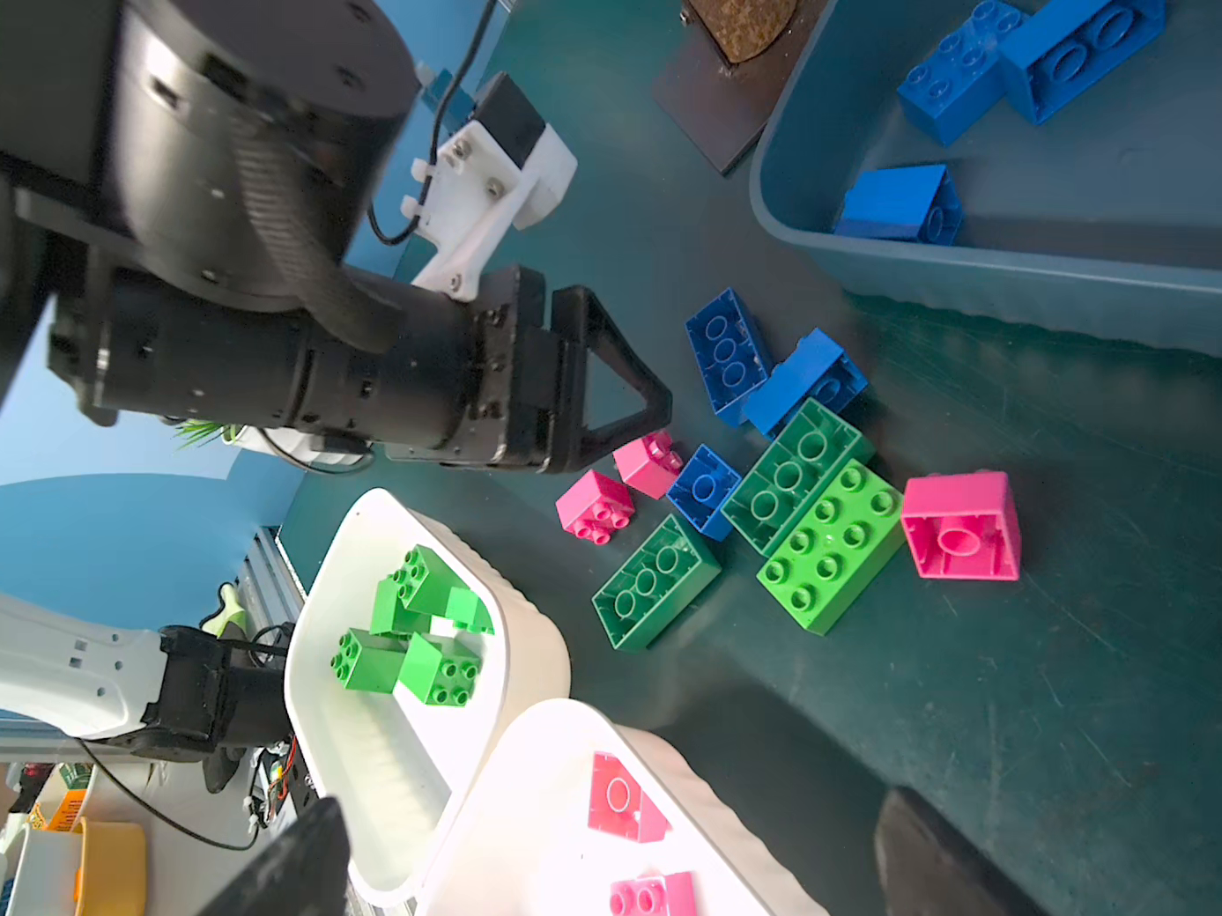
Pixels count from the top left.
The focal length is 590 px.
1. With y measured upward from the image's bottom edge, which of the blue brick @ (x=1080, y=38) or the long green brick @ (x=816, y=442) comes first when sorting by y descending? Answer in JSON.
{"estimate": "the blue brick"}
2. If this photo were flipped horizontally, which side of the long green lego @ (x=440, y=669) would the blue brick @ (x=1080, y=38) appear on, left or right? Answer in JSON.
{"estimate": "left"}
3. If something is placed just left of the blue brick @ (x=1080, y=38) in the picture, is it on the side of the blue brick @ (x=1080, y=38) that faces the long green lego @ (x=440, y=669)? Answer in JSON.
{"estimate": "yes"}
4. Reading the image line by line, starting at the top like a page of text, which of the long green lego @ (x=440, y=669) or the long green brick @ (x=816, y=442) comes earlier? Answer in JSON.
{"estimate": "the long green brick"}
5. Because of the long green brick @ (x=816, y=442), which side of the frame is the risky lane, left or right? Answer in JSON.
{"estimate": "right"}
